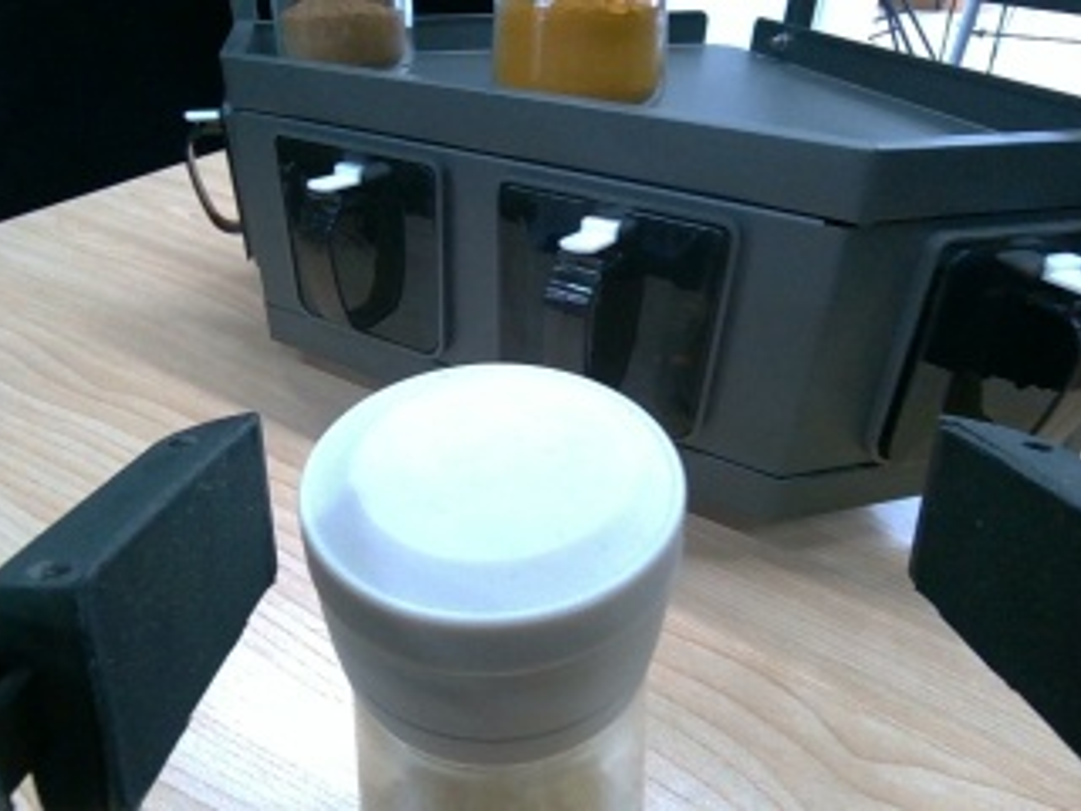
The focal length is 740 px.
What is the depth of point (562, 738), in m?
0.104
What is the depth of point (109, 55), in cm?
121.8
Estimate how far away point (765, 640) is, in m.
0.247
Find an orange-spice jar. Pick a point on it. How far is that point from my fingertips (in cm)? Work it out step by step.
Where the fingertips would meet: pixel (583, 447), depth: about 11.2 cm
Orange-spice jar: pixel (572, 45), depth: about 25.0 cm
Forward = object depth - fingertip depth = 25.0 - 11.2 = 13.8 cm
Right of the fingertips: about 0.7 cm
Down from the fingertips: about -12.9 cm
Straight-line distance = sqrt(forward^2 + right^2 + down^2) = sqrt(13.8^2 + 0.7^2 + (-12.9)^2) = 18.9 cm
